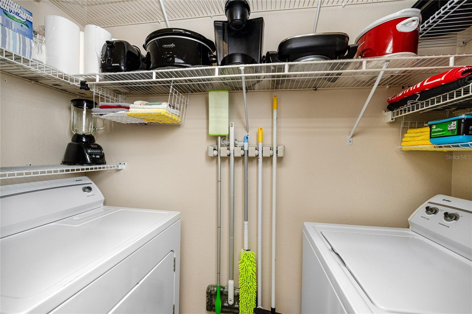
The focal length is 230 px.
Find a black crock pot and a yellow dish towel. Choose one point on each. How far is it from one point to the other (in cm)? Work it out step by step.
Black crock pot: pixel (178, 49), depth ≈ 97.2 cm
Yellow dish towel: pixel (157, 116), depth ≈ 107.0 cm
Offset across the image ≈ 30.0 cm
Depth offset = 107.0 − 97.2 = 9.8 cm
Straight-line distance = √(offset across the image² + depth offset²) = √(30.0² + 9.8²) = 31.6 cm
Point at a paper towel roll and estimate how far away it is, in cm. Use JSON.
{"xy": [62, 44], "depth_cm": 101.8}
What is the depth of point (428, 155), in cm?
111.6
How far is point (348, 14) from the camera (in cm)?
115.4
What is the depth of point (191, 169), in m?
1.30
